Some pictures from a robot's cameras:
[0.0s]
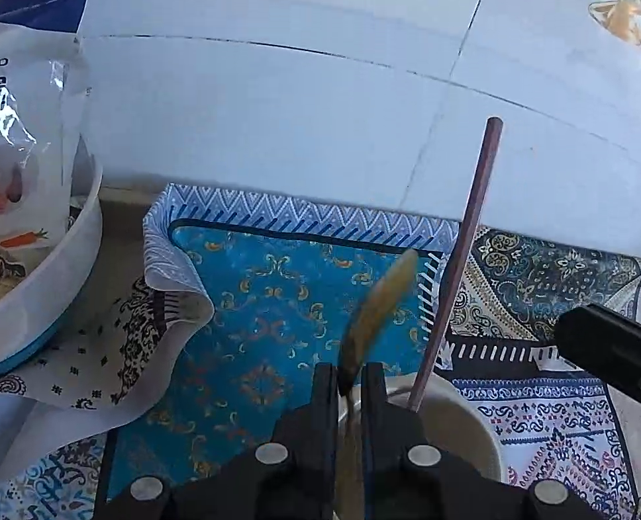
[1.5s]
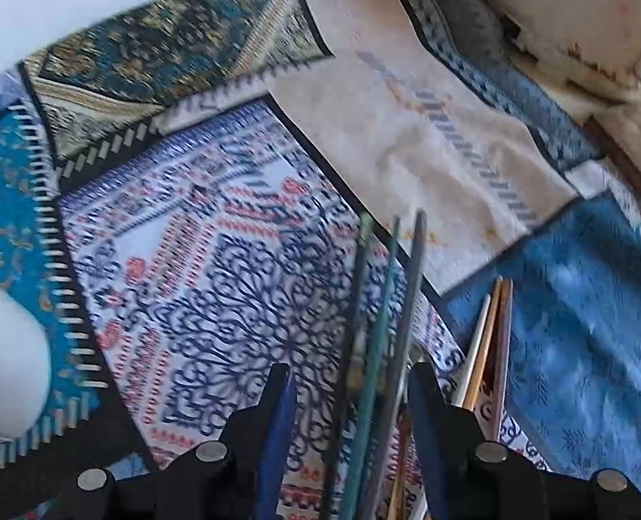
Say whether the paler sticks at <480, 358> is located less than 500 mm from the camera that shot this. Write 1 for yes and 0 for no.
1

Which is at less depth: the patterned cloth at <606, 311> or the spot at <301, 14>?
the patterned cloth at <606, 311>

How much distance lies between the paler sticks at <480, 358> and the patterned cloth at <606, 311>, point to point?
approximately 108 mm

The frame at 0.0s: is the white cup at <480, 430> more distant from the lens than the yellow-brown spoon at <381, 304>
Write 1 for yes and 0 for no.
1

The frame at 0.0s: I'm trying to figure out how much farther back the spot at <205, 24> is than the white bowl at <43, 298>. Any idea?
approximately 33 mm

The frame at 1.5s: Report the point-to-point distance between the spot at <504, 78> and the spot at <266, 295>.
approximately 306 mm

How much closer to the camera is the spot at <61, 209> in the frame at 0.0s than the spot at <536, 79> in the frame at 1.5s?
160 mm

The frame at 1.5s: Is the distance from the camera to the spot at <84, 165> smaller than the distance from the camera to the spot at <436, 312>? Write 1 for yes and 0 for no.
0

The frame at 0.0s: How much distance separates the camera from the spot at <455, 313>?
approximately 331 mm

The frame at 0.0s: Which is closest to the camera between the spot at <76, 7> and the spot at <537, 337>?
the spot at <76, 7>

